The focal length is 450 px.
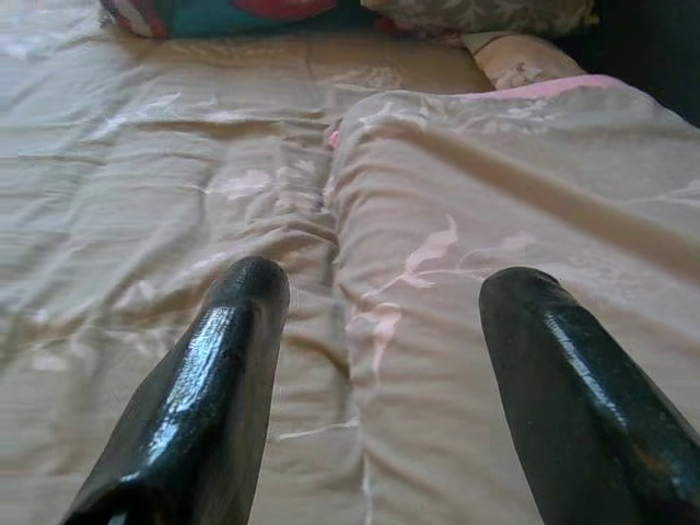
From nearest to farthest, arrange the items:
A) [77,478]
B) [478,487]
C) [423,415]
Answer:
[478,487] < [423,415] < [77,478]

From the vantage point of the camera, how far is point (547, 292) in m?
0.08

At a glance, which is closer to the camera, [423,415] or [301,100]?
[423,415]

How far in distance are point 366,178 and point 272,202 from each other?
14.5 cm

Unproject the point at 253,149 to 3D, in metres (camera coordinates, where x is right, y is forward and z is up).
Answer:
(-0.134, 0.580, 0.150)

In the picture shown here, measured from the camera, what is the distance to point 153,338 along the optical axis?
36.9 centimetres

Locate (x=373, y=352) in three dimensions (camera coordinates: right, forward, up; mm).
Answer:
(12, 287, -58)

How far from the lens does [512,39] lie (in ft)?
2.45

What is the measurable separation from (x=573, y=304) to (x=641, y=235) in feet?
0.96

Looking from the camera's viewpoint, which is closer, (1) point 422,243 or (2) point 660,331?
(2) point 660,331

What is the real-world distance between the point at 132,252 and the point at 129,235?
27 millimetres

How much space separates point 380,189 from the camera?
1.267 ft

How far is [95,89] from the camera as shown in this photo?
0.65 metres

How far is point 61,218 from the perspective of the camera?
0.46 m

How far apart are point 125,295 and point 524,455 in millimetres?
391

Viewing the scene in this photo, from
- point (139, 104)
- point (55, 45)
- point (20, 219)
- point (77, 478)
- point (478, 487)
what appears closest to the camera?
point (478, 487)

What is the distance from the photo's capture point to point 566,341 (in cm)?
7.0

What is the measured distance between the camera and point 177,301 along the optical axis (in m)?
0.40

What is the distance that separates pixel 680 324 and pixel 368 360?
7.50 inches

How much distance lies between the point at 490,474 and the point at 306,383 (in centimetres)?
17.4

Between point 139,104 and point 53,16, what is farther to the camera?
point 53,16

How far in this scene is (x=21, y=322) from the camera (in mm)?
368

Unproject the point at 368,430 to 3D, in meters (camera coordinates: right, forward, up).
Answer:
(0.008, 0.268, -0.101)
